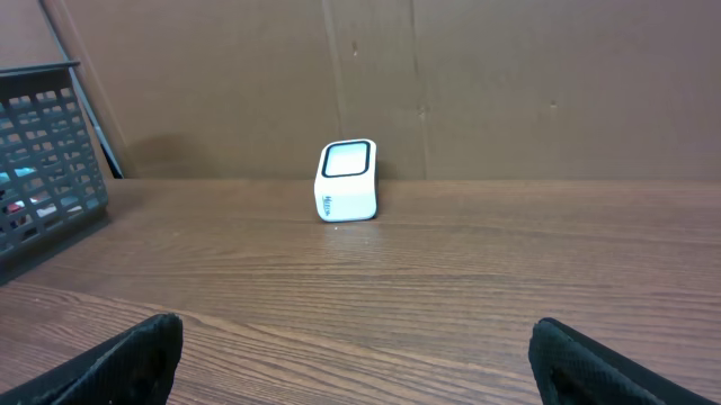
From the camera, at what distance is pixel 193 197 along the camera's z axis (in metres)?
0.742

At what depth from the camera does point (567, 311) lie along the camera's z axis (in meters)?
0.328

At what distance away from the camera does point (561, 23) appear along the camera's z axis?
1.563ft

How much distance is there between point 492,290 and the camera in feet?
1.202

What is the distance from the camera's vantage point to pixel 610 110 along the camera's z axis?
1.643ft

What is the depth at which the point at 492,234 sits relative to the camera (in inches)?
18.07

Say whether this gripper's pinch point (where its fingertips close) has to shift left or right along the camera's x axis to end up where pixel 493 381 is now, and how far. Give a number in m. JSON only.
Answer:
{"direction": "right", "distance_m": 0.105}

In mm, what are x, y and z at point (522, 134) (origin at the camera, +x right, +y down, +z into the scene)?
(252, -102, 557)

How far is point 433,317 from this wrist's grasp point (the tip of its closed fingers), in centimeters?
27.3

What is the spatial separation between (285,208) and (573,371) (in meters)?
0.576

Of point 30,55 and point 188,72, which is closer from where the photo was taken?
point 188,72

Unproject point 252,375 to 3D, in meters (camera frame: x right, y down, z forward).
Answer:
(-0.091, 0.152, 0.317)

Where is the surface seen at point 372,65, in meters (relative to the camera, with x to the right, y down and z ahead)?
(0.024, -0.221, 0.595)

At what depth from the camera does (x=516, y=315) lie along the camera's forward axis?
1.091 ft

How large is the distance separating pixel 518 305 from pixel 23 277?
0.678 m

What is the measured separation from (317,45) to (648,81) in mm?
481

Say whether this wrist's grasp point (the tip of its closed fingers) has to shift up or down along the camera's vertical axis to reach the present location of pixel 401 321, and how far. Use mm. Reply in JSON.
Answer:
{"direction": "down", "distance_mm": 80}

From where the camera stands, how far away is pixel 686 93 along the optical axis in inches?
18.19

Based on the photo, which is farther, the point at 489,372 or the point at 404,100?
the point at 404,100

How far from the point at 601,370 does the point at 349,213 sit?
47.2 centimetres

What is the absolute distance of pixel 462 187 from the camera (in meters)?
0.597

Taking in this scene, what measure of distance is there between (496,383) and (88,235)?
0.693m

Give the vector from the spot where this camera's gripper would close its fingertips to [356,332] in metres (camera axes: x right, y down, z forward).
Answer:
(-0.001, 0.090, 0.250)

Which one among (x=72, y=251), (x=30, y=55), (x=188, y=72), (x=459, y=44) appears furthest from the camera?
(x=30, y=55)

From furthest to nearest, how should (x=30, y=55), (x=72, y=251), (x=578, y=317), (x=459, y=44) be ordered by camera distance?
1. (x=30, y=55)
2. (x=72, y=251)
3. (x=459, y=44)
4. (x=578, y=317)

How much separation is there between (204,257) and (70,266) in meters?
0.224
